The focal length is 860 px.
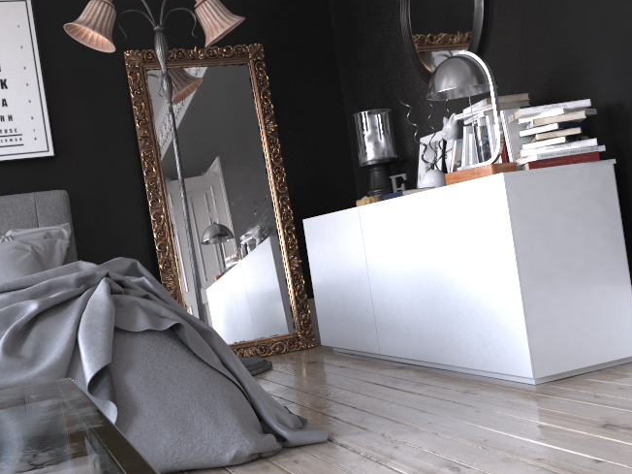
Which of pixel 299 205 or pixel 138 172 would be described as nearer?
pixel 138 172

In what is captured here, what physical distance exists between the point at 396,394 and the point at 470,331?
17.1 inches

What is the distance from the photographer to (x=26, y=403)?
1062 millimetres

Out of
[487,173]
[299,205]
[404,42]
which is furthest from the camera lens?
[299,205]

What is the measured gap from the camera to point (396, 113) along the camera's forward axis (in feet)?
18.6

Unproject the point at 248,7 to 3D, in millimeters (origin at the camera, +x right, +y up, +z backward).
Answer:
(-483, 1650, -6207)

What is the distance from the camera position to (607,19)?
3.71 meters

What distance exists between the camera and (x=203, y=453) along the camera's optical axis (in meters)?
2.88

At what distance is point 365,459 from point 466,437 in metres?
0.35

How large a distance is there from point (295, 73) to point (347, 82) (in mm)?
390

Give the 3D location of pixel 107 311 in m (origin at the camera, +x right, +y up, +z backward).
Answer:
(-0.74, -0.26, -3.04)

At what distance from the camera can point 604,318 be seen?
3.58 m

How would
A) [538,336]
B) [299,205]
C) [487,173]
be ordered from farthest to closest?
[299,205]
[487,173]
[538,336]

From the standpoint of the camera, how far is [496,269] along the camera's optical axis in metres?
3.58

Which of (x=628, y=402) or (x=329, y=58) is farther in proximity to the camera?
(x=329, y=58)

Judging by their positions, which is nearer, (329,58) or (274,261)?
(274,261)

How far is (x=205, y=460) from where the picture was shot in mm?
2885

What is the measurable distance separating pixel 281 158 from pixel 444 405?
3066mm

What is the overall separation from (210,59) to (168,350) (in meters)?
3.38

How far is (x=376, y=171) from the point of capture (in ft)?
18.2

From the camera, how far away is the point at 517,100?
13.3ft

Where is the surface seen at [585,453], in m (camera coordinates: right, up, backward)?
(0.78, -0.62, -2.45)

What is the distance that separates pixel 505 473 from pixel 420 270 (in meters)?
1.92
